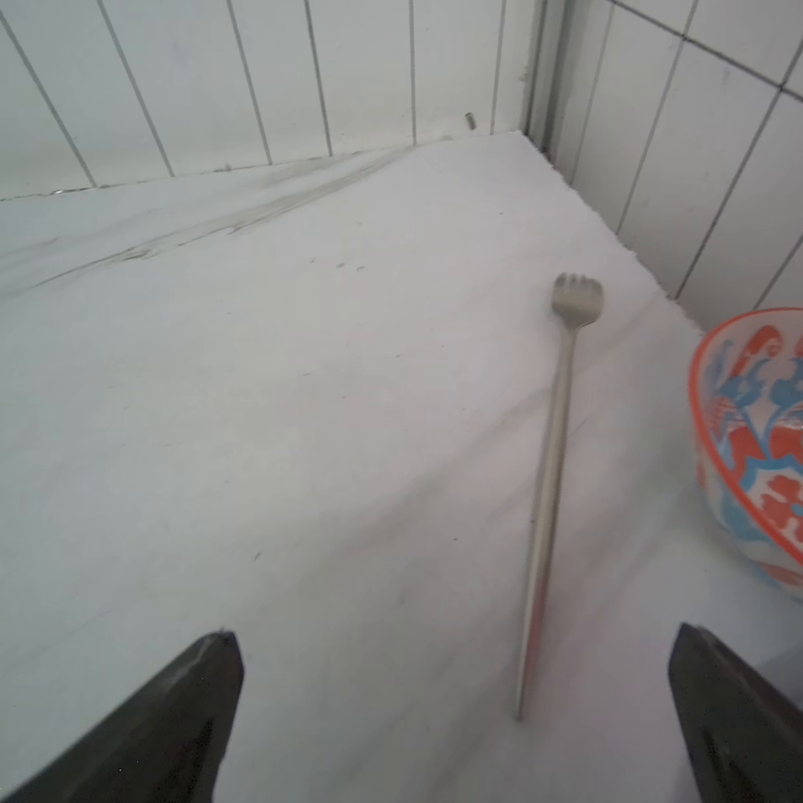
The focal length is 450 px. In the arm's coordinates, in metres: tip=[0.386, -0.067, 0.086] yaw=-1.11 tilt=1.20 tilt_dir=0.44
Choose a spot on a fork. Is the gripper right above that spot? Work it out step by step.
Fork: pixel (578, 294)
Where the gripper would land: (451, 719)
Error right in the image ≈ 0.071 m
Error up in the image ≈ 0.194 m
Image right, in the arm's axes = (cos(yaw), sin(yaw)) = (cos(-1.11), sin(-1.11)) = (0.445, -0.896)
Image up, in the arm's axes = (-sin(yaw), cos(yaw)) = (0.896, 0.445)
Move = error right × image right + error up × image up = 0.071 × (0.445, -0.896) + 0.194 × (0.896, 0.445) = (0.205, 0.023) m
Target = tip + move = (0.386, -0.067) + (0.205, 0.023) = (0.591, -0.044) m
Length of the move = √(0.205² + 0.023²) = 0.206 m
Lined up (within 0.02 m)? 0.206 ≥ 0.02, so no
